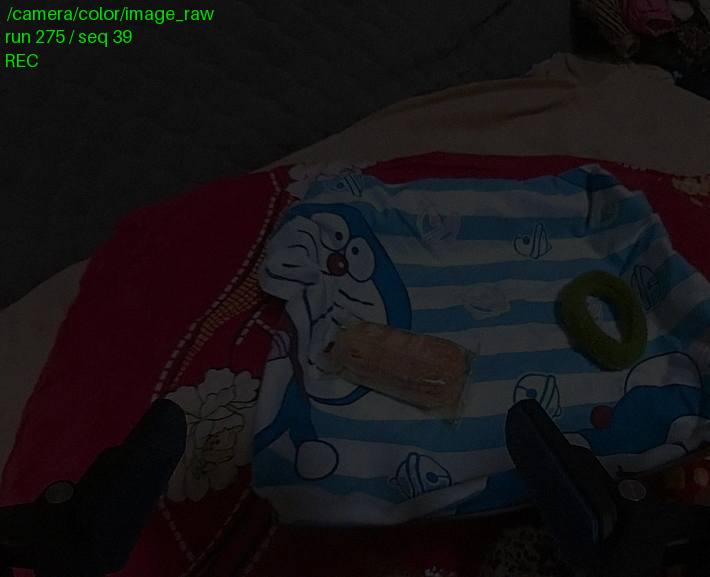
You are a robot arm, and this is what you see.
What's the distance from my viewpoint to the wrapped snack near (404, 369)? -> 24.4 centimetres
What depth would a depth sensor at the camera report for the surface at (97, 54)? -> 35.9 centimetres
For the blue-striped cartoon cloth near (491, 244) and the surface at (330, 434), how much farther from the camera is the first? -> 10.4 centimetres
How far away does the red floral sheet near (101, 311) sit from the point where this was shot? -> 32.5 centimetres
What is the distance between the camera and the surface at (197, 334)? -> 30.2 centimetres
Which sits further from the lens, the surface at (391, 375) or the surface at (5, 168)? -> the surface at (5, 168)
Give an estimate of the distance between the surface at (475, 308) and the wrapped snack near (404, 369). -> 9.0 centimetres
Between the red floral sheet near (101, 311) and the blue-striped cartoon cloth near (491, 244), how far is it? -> 35.0 centimetres
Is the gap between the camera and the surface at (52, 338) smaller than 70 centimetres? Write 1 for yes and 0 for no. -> 1
